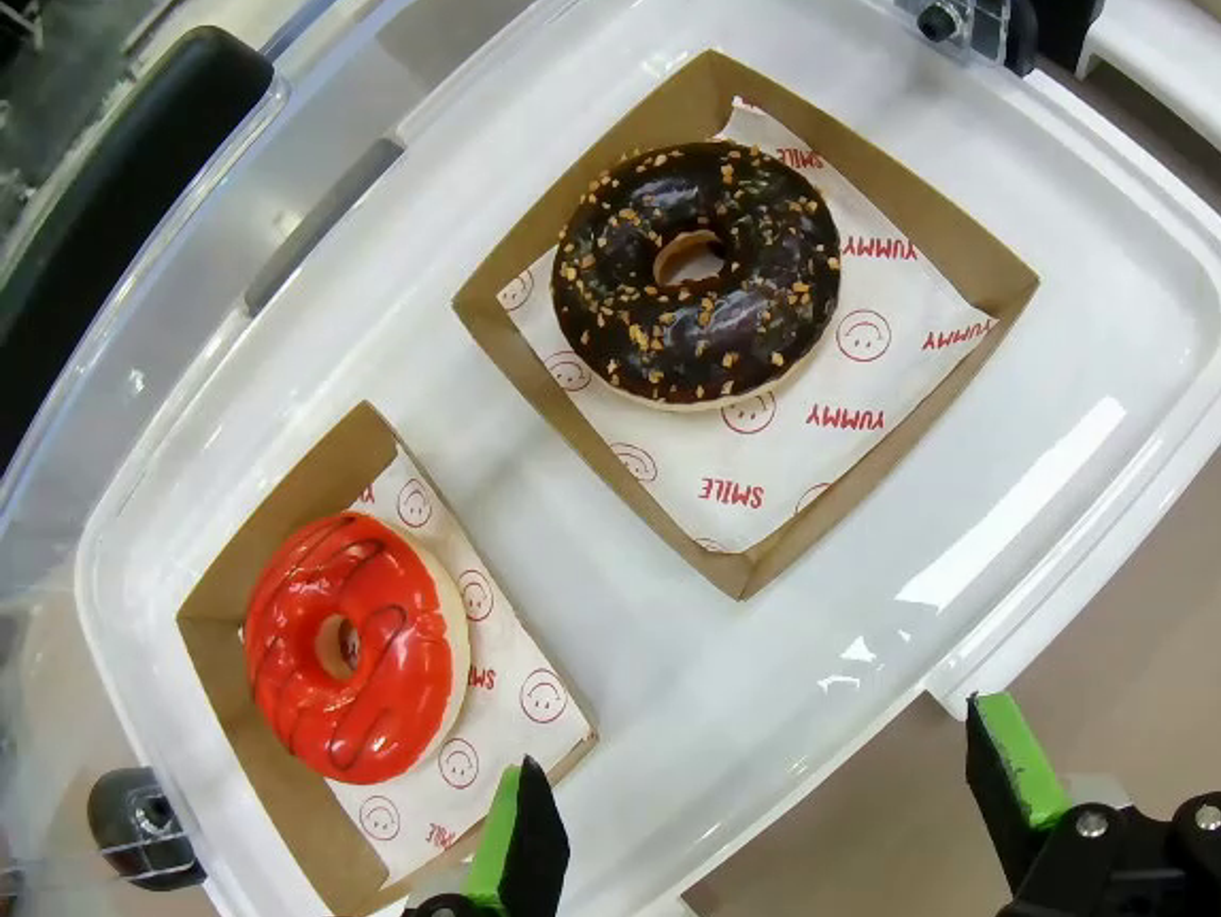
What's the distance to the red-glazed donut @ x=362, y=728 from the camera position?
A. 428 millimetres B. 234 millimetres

B.

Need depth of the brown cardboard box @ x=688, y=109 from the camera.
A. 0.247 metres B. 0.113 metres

A.

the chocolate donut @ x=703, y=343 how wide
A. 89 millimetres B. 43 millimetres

A.

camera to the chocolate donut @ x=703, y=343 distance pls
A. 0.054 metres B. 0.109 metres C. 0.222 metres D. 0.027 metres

C.

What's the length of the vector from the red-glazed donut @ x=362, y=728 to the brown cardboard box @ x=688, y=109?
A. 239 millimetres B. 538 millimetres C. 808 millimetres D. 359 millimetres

A.

